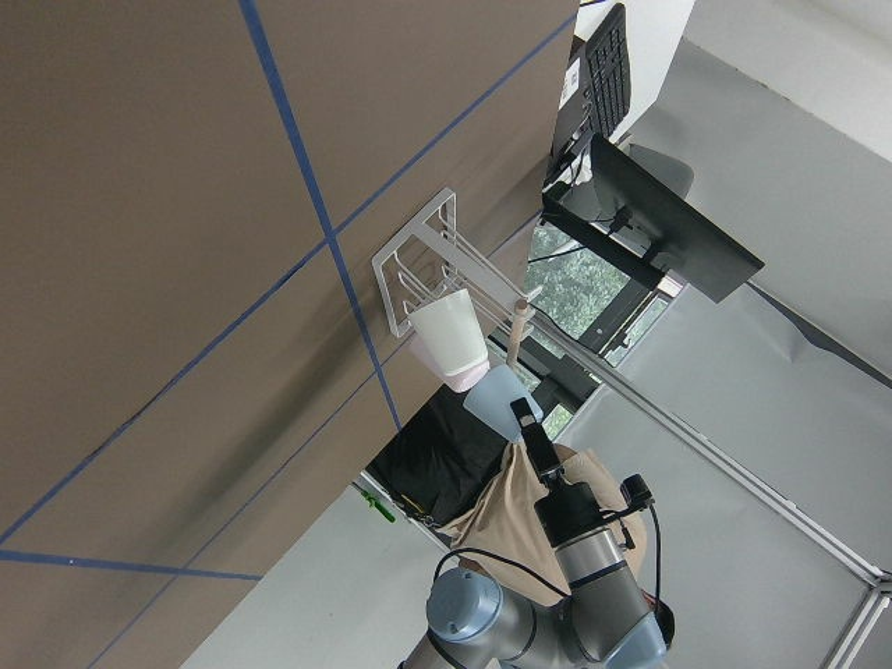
- width of the white cup @ column 448, row 326: 6.2 centimetres.
- the white cup @ column 448, row 326 camera distance: 71.2 centimetres.
